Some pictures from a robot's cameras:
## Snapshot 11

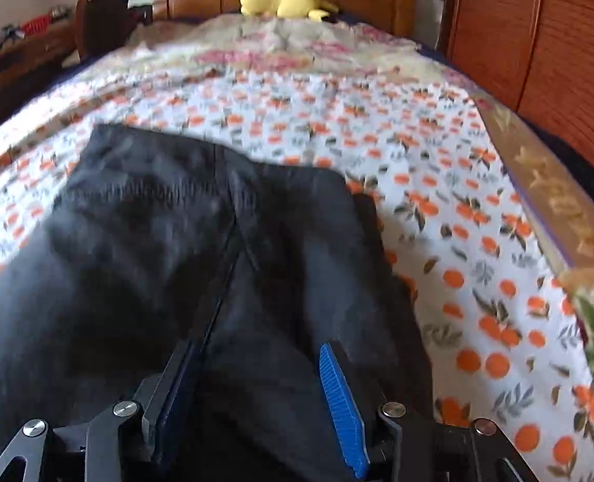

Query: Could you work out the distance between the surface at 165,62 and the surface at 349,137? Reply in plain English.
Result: Approximately 27.0 inches.
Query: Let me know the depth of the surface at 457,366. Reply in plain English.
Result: 8.5 inches from the camera.
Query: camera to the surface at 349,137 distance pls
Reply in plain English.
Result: Around 18.6 inches.
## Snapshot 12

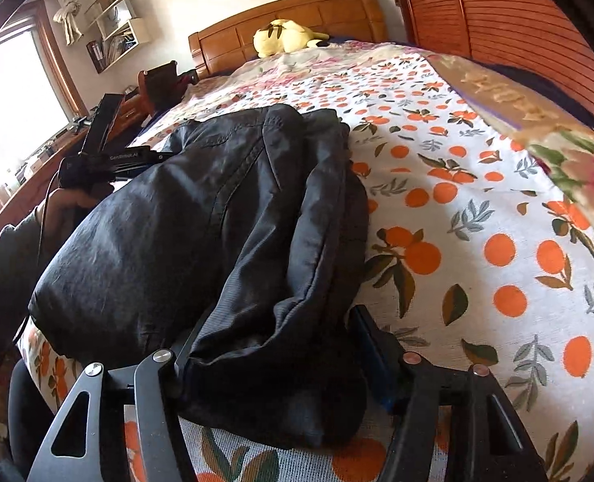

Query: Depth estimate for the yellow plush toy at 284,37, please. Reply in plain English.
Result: About 48.5 inches.
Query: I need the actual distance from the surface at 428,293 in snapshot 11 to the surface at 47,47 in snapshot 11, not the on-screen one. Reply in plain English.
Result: It comes to 73.3 inches.
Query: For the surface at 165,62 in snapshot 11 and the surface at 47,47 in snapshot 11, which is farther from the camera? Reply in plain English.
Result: The surface at 47,47 in snapshot 11 is more distant.
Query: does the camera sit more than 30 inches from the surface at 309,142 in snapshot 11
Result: No
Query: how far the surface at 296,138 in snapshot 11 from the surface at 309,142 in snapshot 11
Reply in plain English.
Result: roughly 0.9 inches
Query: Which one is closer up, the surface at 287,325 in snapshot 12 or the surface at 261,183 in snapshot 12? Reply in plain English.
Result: The surface at 287,325 in snapshot 12 is nearer the lens.
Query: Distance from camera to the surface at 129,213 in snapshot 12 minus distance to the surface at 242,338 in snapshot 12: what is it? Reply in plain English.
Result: by 1.5 inches
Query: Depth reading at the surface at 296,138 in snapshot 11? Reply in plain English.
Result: 18.0 inches or so.
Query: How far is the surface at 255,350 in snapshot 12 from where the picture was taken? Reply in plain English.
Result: That's 3.4 inches.
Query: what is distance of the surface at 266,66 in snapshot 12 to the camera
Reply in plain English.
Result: About 47.8 inches.
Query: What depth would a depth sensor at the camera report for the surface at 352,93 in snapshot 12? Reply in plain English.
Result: That's 17.7 inches.
